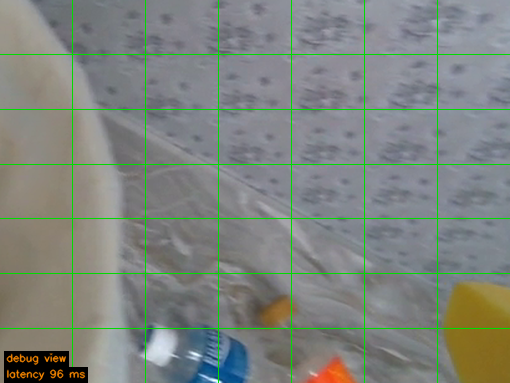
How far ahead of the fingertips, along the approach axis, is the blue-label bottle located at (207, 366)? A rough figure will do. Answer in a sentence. It's 8 in.
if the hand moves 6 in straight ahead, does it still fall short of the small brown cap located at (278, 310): yes
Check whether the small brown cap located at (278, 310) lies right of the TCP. yes
